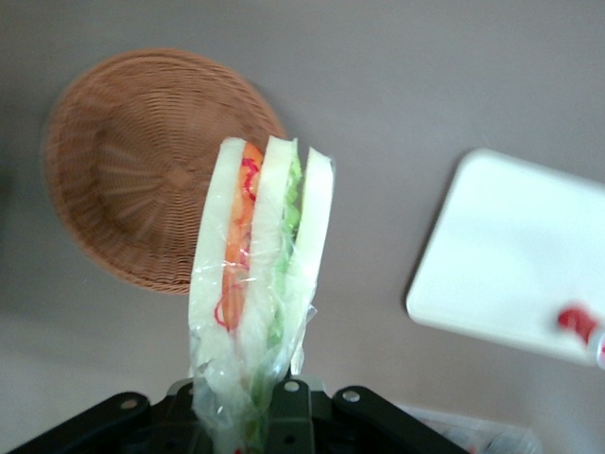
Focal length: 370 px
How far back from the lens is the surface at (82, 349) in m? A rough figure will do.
approximately 0.54 m

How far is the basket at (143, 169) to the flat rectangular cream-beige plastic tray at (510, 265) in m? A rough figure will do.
approximately 0.53 m

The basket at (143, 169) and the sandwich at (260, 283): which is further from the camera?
the basket

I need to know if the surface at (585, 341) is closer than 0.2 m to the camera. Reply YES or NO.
NO

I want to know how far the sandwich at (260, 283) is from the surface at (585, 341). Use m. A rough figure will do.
approximately 0.63 m

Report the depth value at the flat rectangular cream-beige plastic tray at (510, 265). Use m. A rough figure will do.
approximately 0.53 m

